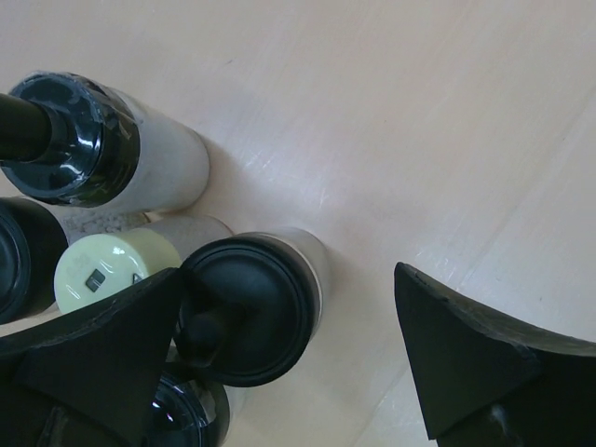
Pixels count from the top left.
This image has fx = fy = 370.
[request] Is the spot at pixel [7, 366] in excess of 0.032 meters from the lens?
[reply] yes
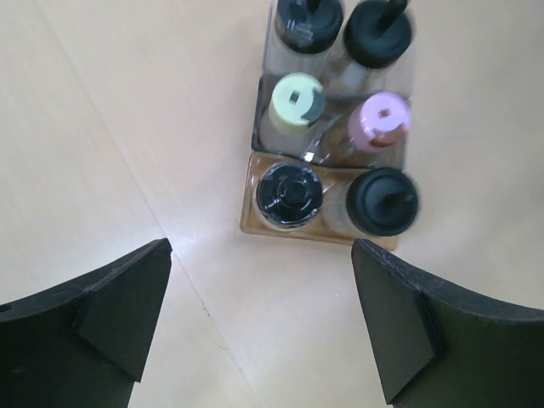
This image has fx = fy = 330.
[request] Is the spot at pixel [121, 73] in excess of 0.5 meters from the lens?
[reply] no
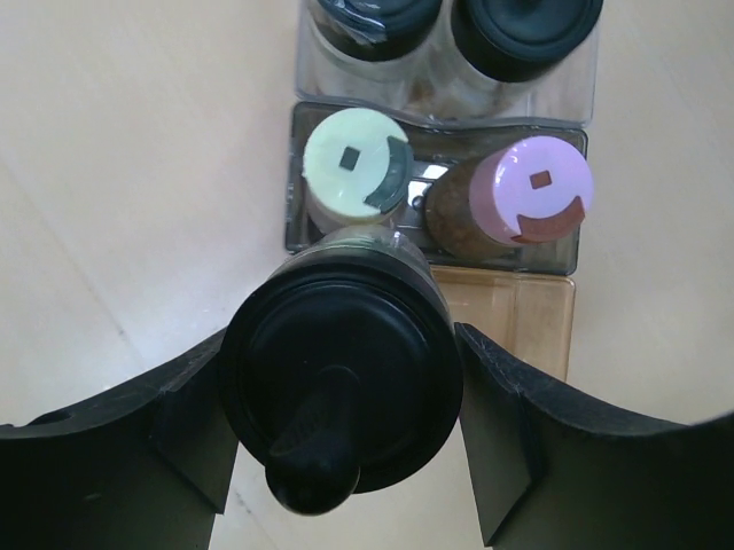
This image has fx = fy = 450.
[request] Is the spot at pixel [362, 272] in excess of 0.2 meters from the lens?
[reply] no
